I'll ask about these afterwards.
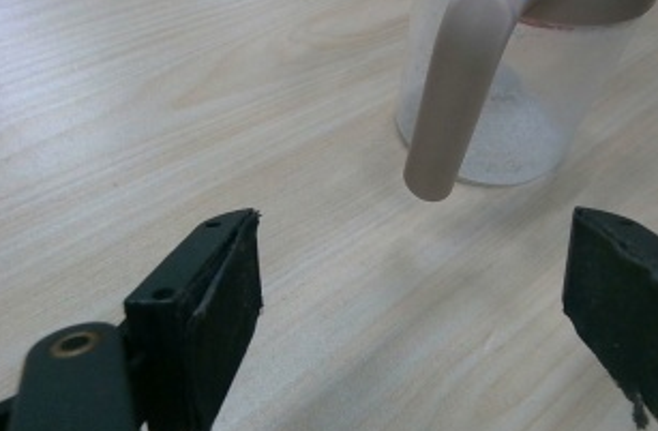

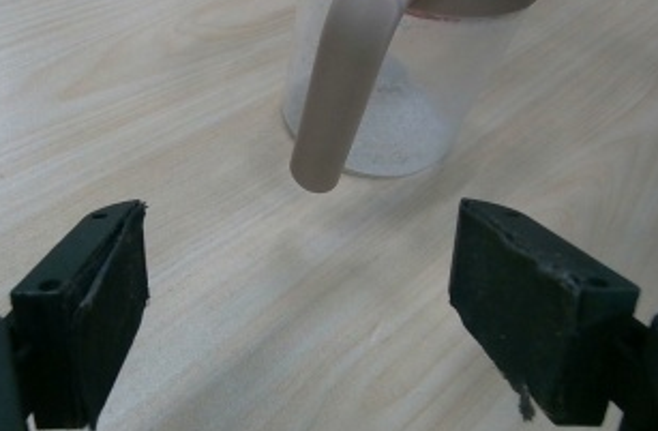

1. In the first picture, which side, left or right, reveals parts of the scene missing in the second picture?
left
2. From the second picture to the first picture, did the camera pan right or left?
left
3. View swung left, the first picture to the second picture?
no
